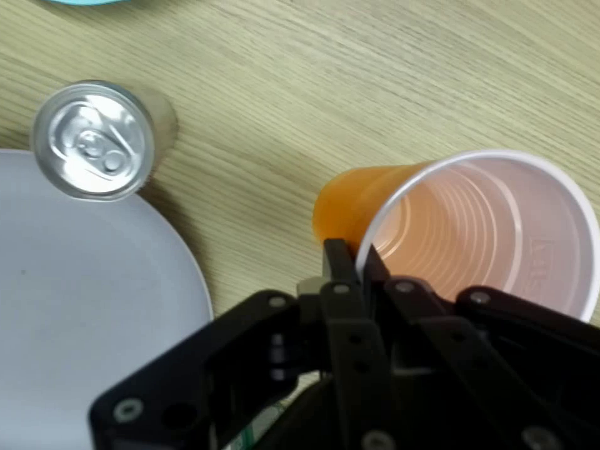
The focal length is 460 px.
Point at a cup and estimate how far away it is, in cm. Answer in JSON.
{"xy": [476, 217], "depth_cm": 21.1}
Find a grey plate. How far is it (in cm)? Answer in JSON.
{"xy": [34, 286], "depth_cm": 32.9}
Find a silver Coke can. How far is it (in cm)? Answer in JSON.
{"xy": [104, 132], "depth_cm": 20.6}
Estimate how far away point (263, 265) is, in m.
0.35
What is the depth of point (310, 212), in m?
0.34
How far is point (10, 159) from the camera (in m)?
0.29
